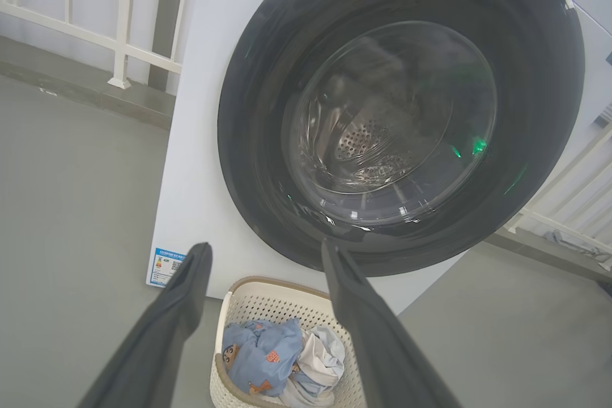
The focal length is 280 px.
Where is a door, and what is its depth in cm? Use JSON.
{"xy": [252, 142], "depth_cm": 37.2}
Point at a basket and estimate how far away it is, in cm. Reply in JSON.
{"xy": [275, 283], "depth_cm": 55.0}
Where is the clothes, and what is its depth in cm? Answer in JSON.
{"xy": [280, 360], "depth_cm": 44.8}
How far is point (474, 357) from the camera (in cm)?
75.6
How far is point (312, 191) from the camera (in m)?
0.471
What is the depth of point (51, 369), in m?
0.412
